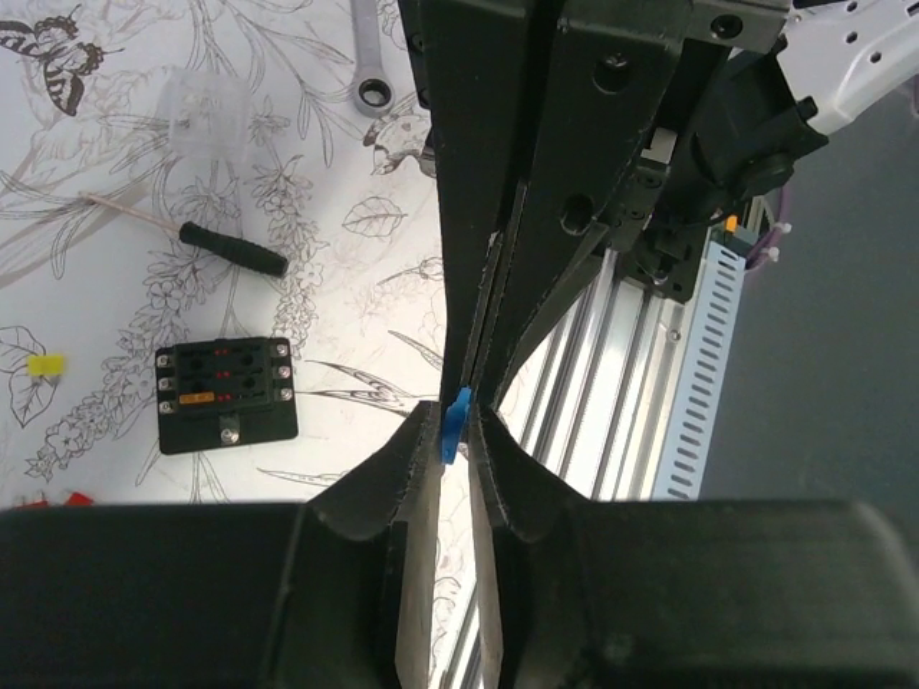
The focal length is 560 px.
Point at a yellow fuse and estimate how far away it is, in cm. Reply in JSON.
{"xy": [49, 365], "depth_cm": 35.2}
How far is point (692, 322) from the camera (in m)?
0.47
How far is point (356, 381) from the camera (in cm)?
39.9
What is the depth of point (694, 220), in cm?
46.6
